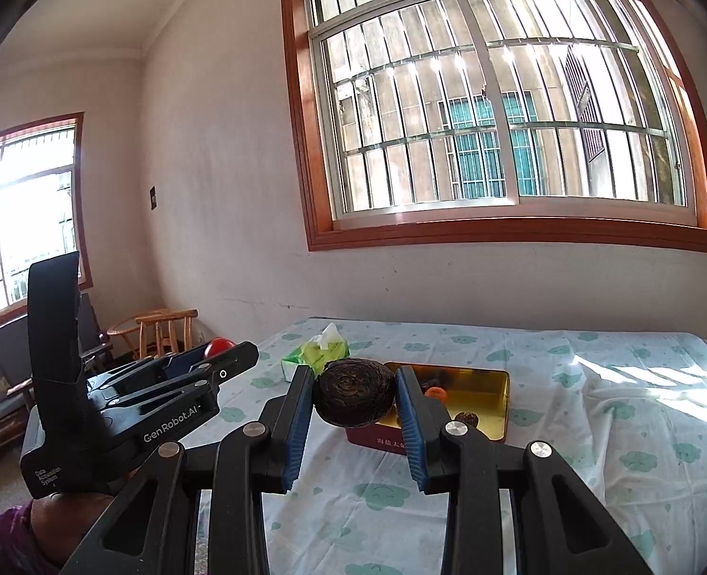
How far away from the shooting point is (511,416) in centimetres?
38.3

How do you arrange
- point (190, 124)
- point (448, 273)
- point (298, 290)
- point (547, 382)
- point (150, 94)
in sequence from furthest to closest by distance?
point (150, 94), point (190, 124), point (298, 290), point (448, 273), point (547, 382)

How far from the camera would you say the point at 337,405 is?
0.103 m

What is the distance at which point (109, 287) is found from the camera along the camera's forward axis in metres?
2.053

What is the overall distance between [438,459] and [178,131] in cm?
234.8

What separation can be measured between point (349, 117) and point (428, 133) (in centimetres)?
38.2

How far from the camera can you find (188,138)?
5.076 ft

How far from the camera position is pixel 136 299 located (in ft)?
7.548

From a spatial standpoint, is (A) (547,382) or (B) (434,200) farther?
(B) (434,200)

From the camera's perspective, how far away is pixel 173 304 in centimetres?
226.5

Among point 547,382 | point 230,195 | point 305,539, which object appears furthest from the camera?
point 230,195

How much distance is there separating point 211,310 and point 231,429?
155.1 centimetres

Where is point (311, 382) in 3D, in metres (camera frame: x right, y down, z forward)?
(-0.016, 0.037, 0.107)

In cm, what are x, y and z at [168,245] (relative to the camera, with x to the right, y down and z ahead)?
(-154.2, -36.3, 205.2)

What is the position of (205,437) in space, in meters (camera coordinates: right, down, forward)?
(-0.266, 0.266, 0.422)

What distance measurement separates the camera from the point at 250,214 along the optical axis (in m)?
1.332

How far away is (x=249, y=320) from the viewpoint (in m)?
1.556

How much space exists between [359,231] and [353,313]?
1.046 ft

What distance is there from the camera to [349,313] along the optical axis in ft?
3.724

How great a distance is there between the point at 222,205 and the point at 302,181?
644 millimetres

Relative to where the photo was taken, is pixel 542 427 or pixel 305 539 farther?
pixel 542 427

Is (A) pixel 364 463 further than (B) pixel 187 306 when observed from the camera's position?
No

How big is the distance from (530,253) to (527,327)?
22.4cm
